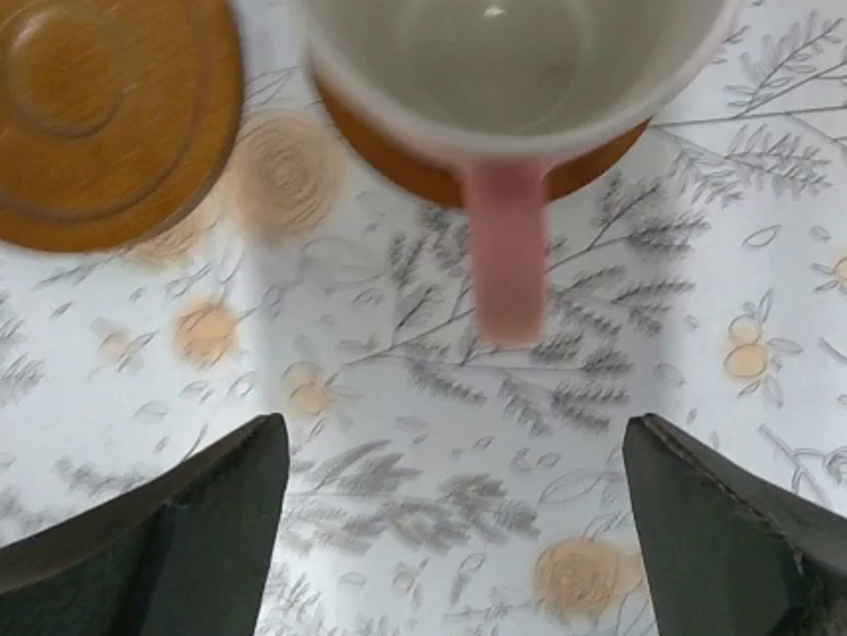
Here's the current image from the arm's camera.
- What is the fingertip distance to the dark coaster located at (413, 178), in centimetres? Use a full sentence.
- The dark coaster located at (413, 178) is located 10.3 centimetres from the end effector's fingertips.
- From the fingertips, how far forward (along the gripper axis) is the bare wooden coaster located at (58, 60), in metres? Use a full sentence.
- Moving straight along its axis, the tool tip reaches the level of the bare wooden coaster located at (58, 60) after 0.128 metres.
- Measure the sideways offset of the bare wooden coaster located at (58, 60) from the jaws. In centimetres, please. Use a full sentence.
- With respect to the gripper tips, the lateral displacement of the bare wooden coaster located at (58, 60) is 12.0 centimetres to the left.
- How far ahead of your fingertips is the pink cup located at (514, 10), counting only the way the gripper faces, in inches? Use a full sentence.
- The forward distance from the fingertips along the gripper's pointing direction to the pink cup located at (514, 10) is 5.2 inches.
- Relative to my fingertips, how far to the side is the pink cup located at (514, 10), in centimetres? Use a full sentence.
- Compared with the fingertips, the pink cup located at (514, 10) sits off to the side by 1.6 centimetres to the right.
